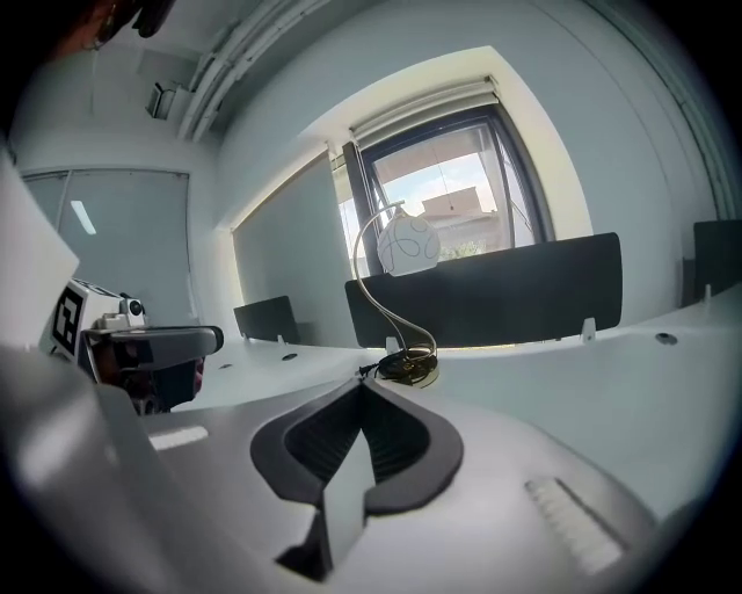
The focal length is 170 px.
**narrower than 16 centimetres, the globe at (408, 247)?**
yes

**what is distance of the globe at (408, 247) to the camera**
30.4 centimetres

